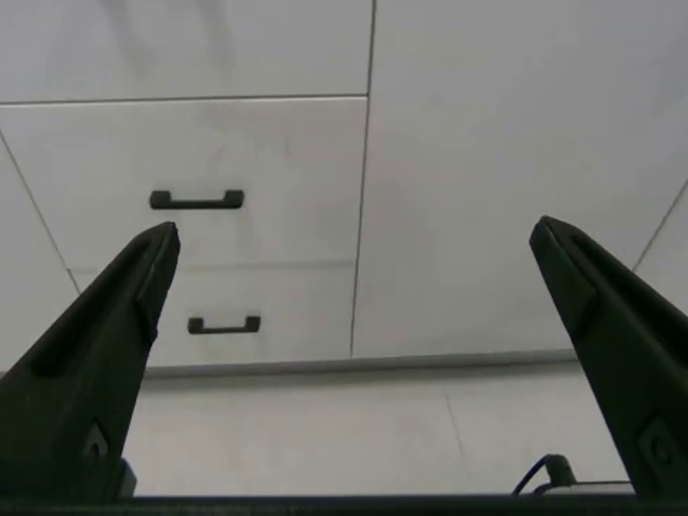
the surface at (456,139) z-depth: 507 millimeters
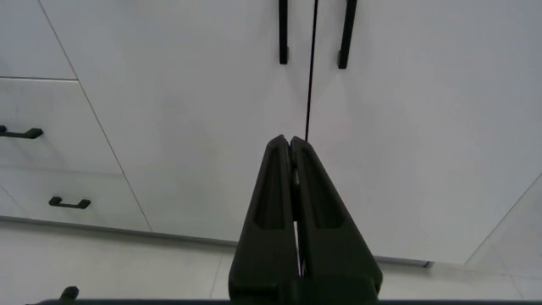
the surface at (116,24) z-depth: 378 millimeters
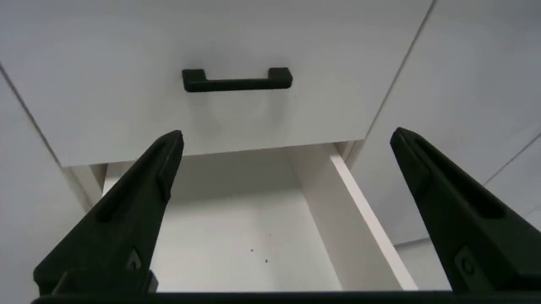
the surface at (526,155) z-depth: 611 millimeters
